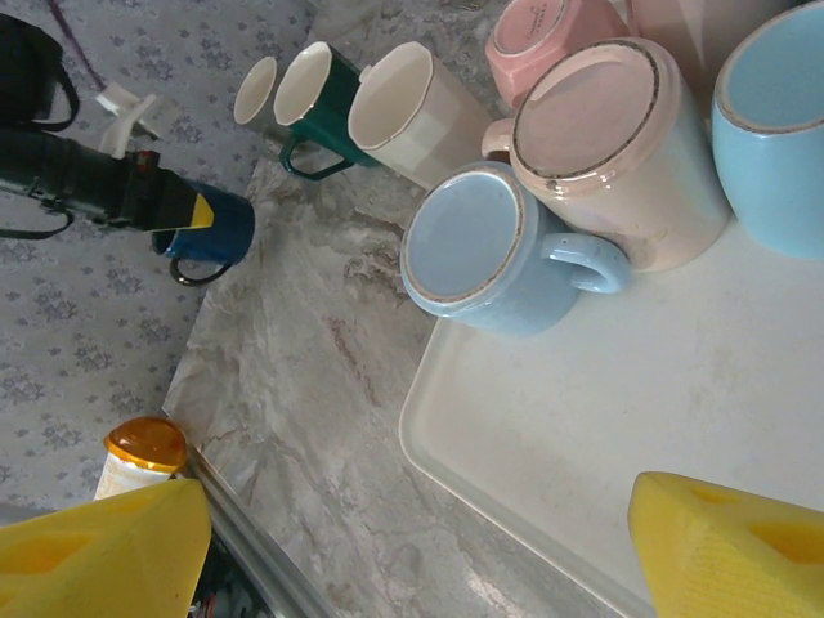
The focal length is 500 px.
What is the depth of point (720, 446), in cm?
26.2
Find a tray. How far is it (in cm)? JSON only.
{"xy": [688, 374], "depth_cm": 28.2}
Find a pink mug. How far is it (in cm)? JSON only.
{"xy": [536, 32], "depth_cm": 28.0}
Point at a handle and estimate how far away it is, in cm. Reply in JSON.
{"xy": [601, 267], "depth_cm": 27.3}
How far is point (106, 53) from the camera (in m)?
0.63
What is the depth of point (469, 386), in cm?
37.8
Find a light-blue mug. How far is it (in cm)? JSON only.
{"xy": [767, 108], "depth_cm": 19.5}
